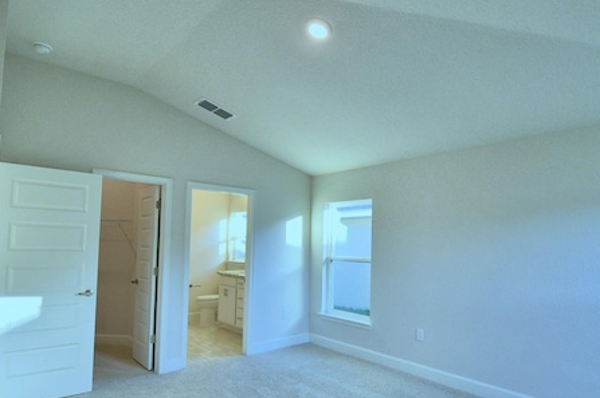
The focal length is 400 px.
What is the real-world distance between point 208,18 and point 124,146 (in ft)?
5.94

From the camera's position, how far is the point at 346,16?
2.65 metres

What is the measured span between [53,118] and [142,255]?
165 centimetres

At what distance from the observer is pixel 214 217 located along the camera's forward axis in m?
7.47

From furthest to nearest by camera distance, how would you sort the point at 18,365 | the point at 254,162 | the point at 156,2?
the point at 254,162, the point at 18,365, the point at 156,2

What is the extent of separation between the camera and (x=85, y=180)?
3.91m

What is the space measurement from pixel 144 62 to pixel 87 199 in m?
1.33

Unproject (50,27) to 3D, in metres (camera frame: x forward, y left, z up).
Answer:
(3.36, 1.84, 1.27)

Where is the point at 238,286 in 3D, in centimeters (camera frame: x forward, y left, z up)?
(600, 89, -130)

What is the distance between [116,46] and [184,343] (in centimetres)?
296

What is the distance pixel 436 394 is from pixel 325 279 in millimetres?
2214

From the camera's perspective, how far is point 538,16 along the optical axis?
7.09 ft

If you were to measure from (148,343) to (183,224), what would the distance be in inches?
52.1

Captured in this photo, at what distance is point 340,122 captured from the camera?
3.98 metres

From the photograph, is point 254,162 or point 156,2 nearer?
point 156,2

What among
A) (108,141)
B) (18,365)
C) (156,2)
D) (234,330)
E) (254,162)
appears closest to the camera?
(156,2)

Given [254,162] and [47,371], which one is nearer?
[47,371]

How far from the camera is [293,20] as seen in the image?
2.83 meters

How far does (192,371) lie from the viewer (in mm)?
4302

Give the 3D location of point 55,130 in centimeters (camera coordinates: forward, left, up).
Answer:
(395, 215, 59)

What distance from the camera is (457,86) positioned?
9.70 ft

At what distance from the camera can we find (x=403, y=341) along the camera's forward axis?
4.20m
